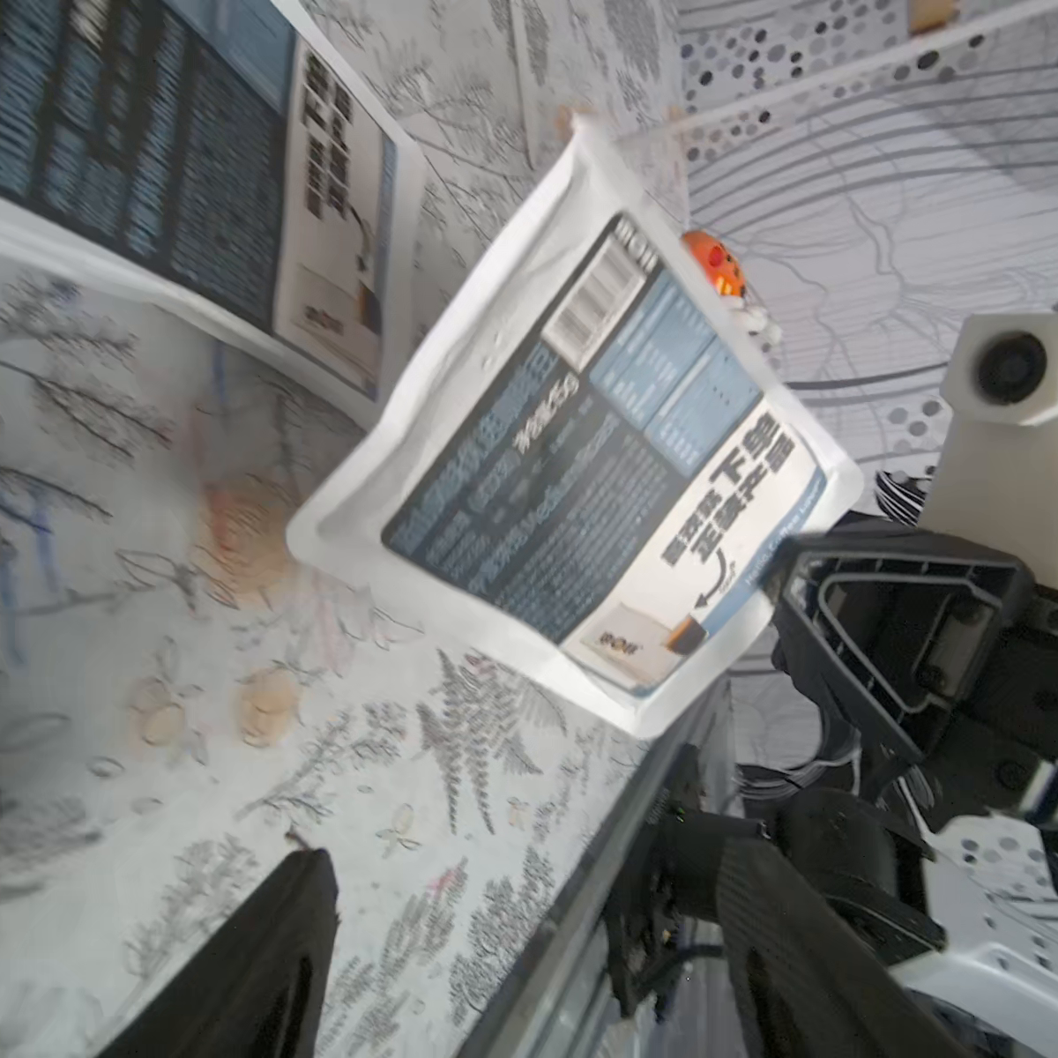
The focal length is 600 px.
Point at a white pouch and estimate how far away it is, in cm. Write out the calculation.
Location: (576, 487)
Endpoints: (476, 646), (722, 304)
Size in the image = √((722 - 476)² + (646 - 304)²) = 421 px
True size ≈ 9.2 cm
Distance from the camera = focal length · true size / size in the image = 600 · 9.2 / 421 = 13.1 cm
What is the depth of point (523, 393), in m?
0.123
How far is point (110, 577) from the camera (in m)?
0.116
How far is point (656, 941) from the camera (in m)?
0.372
